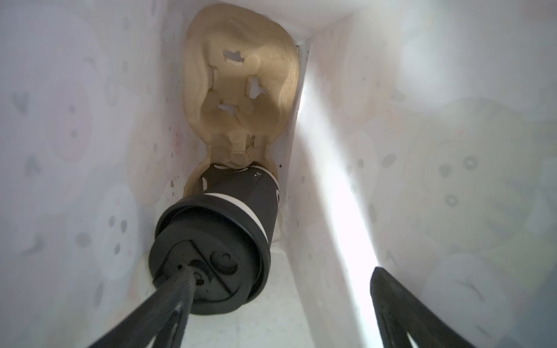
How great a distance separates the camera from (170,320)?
86 millimetres

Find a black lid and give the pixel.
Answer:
[211,255]

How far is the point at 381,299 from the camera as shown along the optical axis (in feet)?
0.27

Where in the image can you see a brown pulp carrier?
(241, 84)

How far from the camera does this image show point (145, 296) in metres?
0.15

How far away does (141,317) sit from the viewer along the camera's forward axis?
0.227 feet

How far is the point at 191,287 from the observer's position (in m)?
0.10

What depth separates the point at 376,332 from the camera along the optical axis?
129 millimetres

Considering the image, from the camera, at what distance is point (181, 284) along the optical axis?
3.55 inches

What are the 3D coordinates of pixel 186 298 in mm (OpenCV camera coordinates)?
(-44, 58, 92)

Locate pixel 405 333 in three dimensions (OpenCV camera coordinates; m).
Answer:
(0.048, 0.060, 0.075)

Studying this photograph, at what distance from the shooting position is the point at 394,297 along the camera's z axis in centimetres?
7.3

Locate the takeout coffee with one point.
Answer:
(241, 193)
